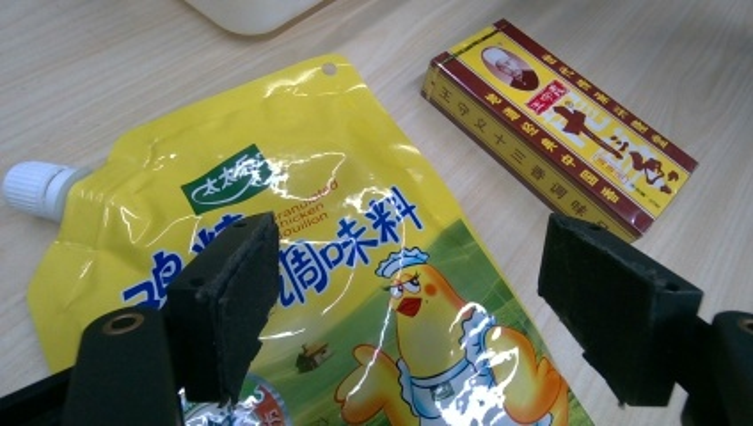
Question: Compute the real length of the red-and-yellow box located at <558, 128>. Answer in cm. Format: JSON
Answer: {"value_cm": 11.9}

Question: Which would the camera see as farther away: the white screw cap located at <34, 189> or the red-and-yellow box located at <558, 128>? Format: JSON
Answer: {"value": "red-and-yellow box"}

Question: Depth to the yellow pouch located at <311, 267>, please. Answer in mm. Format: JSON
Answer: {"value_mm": 134}

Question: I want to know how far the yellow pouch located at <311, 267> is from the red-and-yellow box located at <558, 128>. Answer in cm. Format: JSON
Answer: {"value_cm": 12.6}

